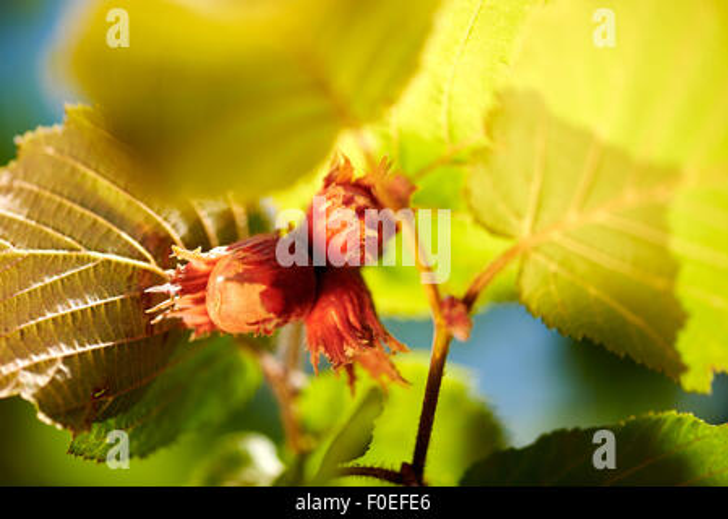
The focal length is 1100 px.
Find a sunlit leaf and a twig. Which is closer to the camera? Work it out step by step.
Sunlit leaf: at (179, 399), depth ≈ 26.3 cm
Twig: at (490, 274), depth ≈ 20.9 cm
Depths: 20.9 < 26.3
Closer: twig
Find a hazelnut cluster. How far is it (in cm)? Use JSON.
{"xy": [299, 287], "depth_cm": 20.8}
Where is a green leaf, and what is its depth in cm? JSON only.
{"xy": [402, 420], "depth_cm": 29.6}
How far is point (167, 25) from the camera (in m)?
0.166
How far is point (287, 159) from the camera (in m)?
0.182
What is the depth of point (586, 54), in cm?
17.5
